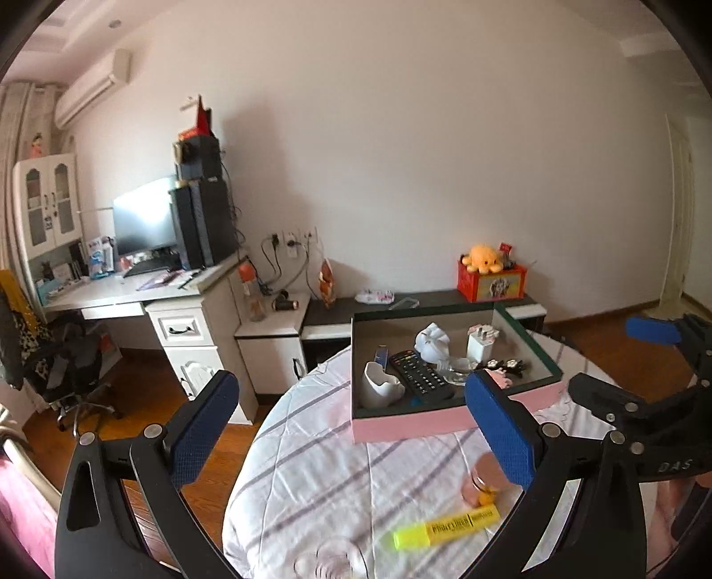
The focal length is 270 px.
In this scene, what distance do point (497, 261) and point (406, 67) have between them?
1088 millimetres

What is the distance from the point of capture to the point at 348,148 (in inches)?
46.58

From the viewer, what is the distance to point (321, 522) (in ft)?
0.641

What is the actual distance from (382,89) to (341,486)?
57.67 inches

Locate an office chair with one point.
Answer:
[58, 356]

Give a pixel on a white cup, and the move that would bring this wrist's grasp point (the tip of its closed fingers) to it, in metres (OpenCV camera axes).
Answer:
(377,389), offset (0.034, 0.081, 0.185)

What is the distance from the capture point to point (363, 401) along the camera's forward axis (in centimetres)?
31.9

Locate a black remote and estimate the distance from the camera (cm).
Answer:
(418,376), 35.2 cm

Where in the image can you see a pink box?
(409,425)

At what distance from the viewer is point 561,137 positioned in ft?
3.560

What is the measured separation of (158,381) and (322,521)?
5.850 feet

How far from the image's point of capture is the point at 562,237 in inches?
51.77

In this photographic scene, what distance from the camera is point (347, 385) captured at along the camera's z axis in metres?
0.395

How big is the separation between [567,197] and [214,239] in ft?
6.447

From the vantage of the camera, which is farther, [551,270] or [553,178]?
[551,270]

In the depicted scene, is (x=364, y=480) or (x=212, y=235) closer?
(x=364, y=480)

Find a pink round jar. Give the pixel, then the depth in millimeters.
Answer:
(483, 483), 177 millimeters

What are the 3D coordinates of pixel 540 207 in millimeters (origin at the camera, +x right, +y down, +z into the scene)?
(1113, -497, 1258)

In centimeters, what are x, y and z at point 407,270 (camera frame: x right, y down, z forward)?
(30.3, -11.6, 140.5)

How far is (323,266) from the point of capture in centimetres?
131.5

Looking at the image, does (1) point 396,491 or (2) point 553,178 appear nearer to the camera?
(1) point 396,491

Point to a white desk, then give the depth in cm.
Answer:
[134, 293], 88.4 cm

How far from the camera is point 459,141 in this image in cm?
115.7
